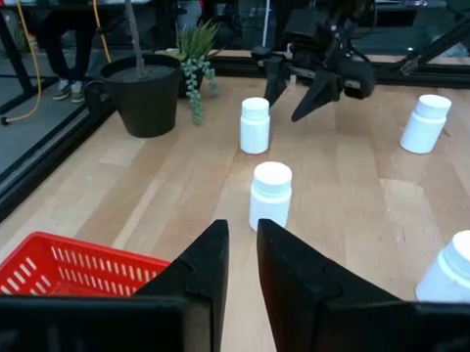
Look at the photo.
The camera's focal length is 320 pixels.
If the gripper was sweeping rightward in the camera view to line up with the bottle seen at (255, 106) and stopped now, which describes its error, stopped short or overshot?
stopped short
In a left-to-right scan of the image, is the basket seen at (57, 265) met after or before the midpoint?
before
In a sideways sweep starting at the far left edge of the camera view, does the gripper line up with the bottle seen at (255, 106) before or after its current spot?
after
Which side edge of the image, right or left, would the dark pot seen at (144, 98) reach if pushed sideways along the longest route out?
right
